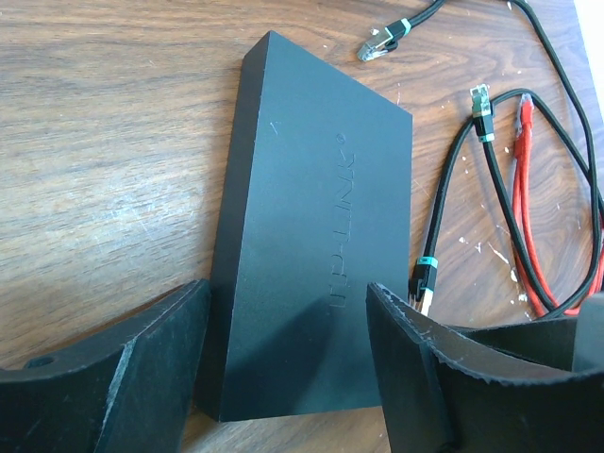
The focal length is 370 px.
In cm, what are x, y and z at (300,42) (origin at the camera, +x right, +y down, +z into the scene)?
(-0.4, -10.4, 20.3)

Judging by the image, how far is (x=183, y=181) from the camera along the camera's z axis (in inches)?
6.02

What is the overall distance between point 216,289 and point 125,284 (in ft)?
0.11

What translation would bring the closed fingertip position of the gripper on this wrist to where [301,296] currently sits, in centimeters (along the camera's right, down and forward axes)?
(0.5, 0.3, 0.2)

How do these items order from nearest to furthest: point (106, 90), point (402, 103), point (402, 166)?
point (106, 90), point (402, 166), point (402, 103)

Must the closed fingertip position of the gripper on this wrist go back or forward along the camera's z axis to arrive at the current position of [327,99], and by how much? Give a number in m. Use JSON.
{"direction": "forward", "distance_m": 0.024}

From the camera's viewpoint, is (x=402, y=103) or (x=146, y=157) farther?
(x=402, y=103)

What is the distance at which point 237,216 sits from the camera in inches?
5.71

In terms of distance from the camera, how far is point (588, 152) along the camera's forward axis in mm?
481

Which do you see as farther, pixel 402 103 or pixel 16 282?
pixel 402 103

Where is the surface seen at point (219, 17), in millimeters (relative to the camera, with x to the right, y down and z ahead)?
(-42, -101, 174)

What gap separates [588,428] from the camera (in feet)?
0.13

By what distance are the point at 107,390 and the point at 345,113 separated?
0.15 meters

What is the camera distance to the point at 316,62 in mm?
172

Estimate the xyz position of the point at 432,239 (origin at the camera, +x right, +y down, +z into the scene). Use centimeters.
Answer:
(8.2, 0.6, 24.3)

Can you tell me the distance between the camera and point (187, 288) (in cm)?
13.3

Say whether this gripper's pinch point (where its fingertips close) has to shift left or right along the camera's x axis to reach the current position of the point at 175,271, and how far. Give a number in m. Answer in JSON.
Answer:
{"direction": "left", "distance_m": 0.045}

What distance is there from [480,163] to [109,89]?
281 millimetres

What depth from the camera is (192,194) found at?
0.507ft

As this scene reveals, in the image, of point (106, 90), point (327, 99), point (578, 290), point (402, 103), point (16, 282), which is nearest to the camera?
point (16, 282)

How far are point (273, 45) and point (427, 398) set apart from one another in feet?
0.48

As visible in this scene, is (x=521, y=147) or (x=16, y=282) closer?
(x=16, y=282)

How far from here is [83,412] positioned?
63 mm

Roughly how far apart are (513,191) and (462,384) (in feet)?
1.05

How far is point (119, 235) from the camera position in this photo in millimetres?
136

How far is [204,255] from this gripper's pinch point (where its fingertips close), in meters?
0.04

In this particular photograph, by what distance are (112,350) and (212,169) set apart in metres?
0.10
